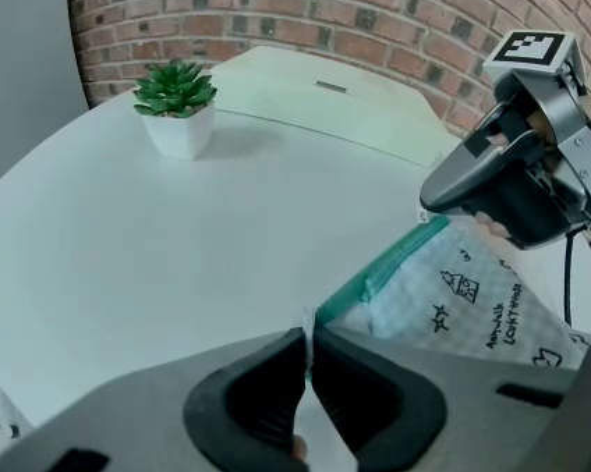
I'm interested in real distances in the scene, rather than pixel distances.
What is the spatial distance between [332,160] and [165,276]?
0.633ft

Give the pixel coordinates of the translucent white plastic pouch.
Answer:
(477, 307)

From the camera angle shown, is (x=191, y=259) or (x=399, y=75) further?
(x=399, y=75)

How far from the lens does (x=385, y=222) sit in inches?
7.05

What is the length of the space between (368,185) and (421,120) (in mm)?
121

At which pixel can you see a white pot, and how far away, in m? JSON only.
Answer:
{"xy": [180, 134], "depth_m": 0.158}

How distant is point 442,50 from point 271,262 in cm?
52.3

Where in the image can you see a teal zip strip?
[379, 268]

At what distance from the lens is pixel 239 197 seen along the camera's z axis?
169 mm

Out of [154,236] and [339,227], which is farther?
[339,227]

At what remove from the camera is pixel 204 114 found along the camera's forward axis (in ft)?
0.546

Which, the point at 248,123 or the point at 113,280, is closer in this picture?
the point at 113,280

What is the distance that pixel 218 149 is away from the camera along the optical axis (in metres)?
0.202

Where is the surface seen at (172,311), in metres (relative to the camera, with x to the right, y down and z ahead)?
(-0.071, 0.044, 0.109)

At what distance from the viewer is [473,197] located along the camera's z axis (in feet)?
0.455

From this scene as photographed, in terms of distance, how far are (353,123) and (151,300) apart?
0.271 meters

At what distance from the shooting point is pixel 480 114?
351 mm

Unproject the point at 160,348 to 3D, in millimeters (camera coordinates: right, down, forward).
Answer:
(-73, 61, 96)

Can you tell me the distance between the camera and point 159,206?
0.492 ft

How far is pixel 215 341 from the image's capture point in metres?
0.105
